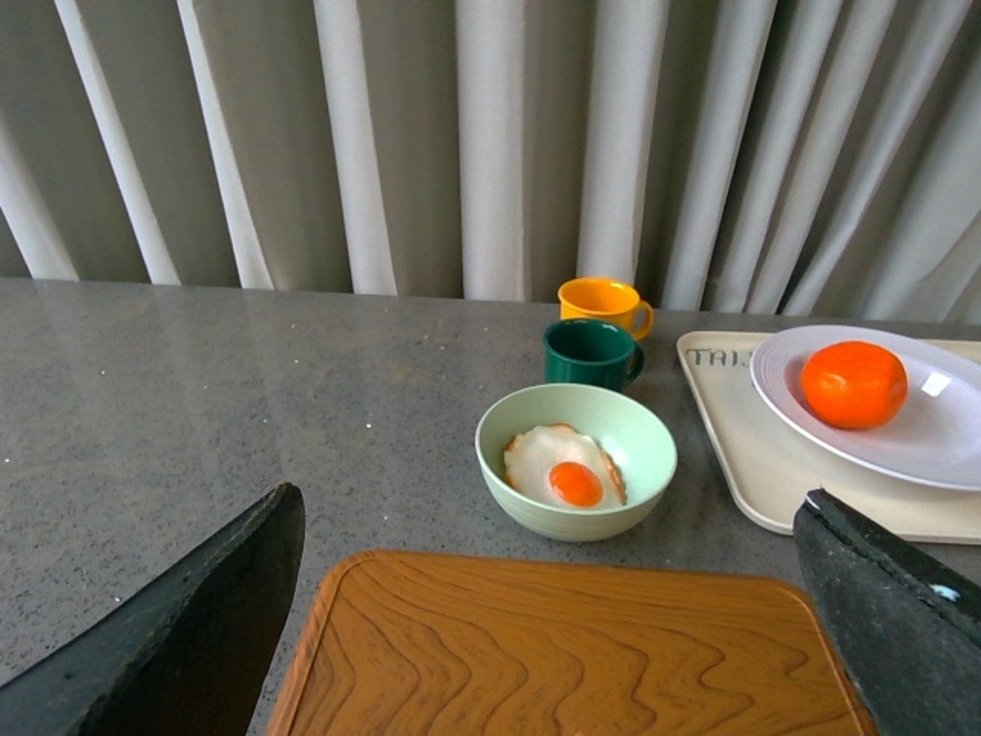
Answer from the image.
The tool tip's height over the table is 22.7 centimetres.
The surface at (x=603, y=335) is 5.3 centimetres above the table.
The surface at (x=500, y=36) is 27.0 centimetres above the table.
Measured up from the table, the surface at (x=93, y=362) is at 0.0 centimetres.
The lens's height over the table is 29.9 centimetres.
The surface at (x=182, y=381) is 0.0 centimetres above the table.
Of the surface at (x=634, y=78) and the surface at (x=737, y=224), the surface at (x=737, y=224) is lower.
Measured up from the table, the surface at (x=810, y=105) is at 21.8 centimetres.
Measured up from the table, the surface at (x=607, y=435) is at 2.5 centimetres.
